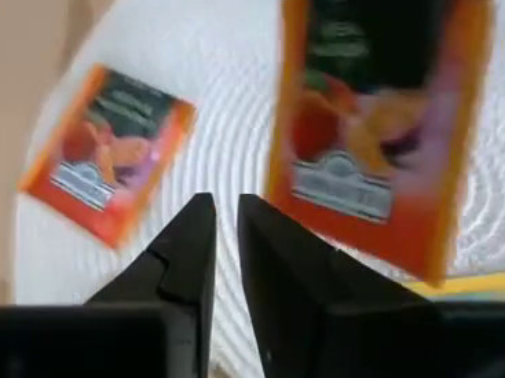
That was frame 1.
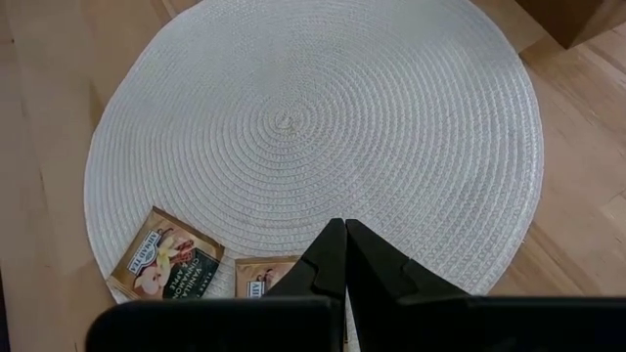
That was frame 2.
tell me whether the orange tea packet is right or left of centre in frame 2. left
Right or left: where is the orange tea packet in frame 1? left
